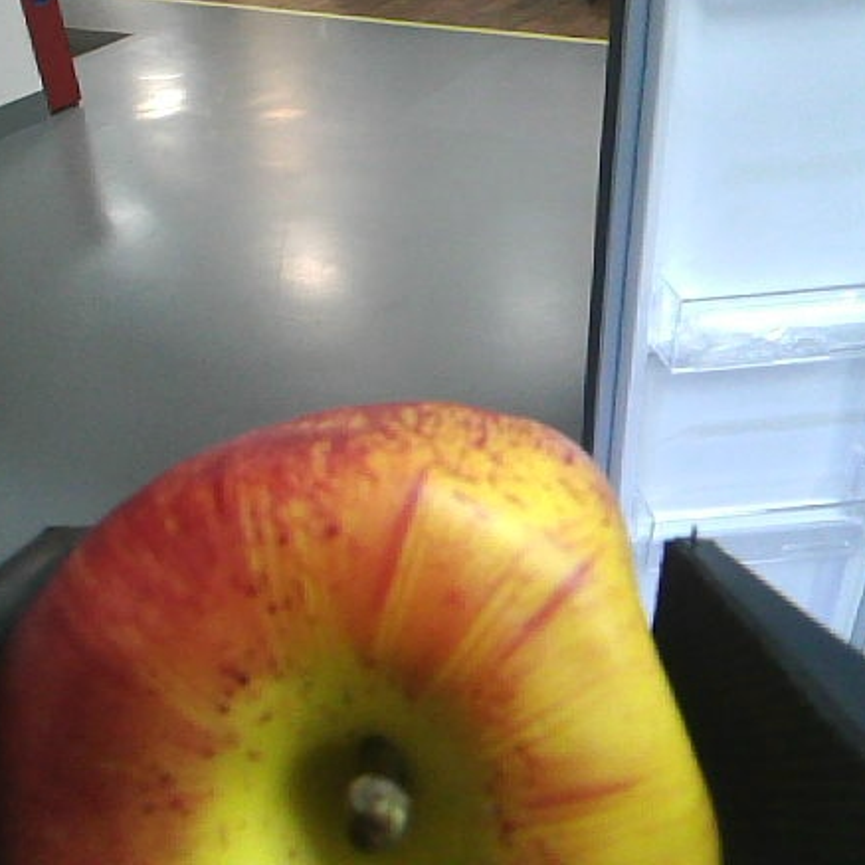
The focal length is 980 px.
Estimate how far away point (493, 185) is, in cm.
313.3
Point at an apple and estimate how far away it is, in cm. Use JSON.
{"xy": [357, 638], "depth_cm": 8.2}
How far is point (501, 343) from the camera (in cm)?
234.9
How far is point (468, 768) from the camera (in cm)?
8.2
